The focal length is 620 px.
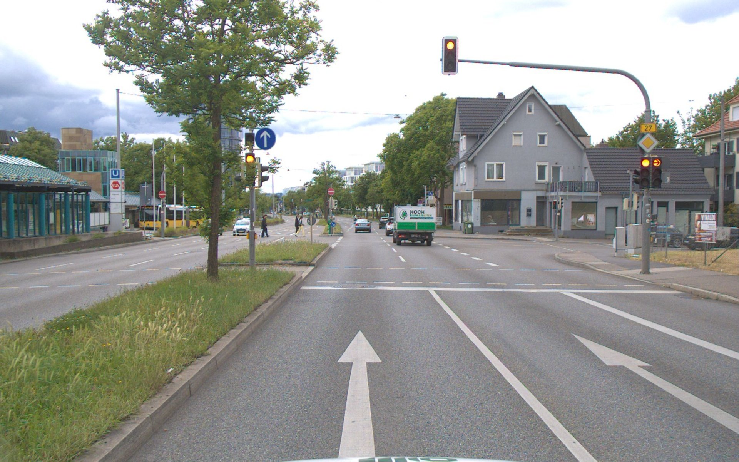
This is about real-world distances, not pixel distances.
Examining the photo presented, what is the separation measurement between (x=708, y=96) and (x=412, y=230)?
45.9 metres

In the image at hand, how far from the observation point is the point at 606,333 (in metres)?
8.79

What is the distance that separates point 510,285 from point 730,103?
51.1 m

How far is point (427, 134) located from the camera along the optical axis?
228ft

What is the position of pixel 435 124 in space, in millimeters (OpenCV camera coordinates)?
(6744, -10979, 69563)

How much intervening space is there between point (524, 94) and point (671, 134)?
16.4 m

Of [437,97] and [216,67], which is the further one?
[437,97]

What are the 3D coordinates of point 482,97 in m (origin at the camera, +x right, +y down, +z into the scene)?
(10.08, -11.61, 58.53)

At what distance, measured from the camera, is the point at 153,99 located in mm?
10600

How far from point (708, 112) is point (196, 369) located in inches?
2738

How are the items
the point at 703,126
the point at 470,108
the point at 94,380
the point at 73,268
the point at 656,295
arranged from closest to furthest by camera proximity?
the point at 94,380, the point at 656,295, the point at 73,268, the point at 470,108, the point at 703,126

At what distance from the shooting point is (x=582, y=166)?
5344cm

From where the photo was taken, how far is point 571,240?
1812 inches

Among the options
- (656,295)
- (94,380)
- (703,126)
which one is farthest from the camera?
(703,126)

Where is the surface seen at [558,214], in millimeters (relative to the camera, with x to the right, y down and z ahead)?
(13780, -898, 46750)

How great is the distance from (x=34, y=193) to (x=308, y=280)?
2373 centimetres

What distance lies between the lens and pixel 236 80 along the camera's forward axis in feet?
39.2

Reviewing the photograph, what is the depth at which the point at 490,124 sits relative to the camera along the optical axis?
56461 mm

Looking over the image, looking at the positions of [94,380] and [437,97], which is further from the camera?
[437,97]

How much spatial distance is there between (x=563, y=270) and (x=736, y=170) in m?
43.3

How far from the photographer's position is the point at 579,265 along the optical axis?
21.3m

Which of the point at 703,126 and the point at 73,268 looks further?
the point at 703,126

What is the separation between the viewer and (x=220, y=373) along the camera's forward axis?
6.42 meters
